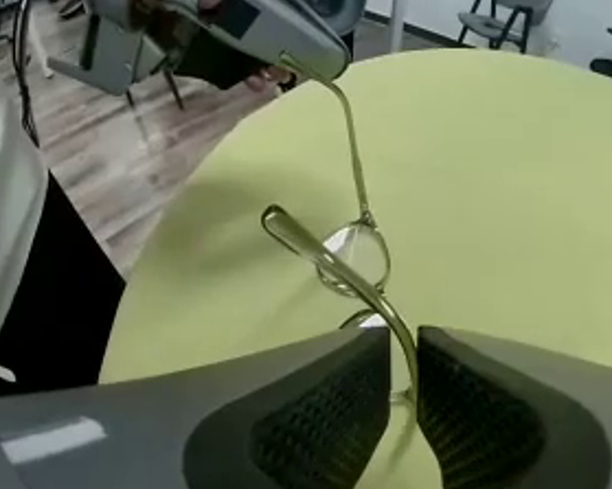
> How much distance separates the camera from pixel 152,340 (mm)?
223 millimetres
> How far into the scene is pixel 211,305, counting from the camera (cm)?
23.5 centimetres
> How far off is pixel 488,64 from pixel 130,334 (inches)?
23.6 inches
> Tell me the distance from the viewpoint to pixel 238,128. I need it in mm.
359 millimetres
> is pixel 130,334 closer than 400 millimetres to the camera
yes
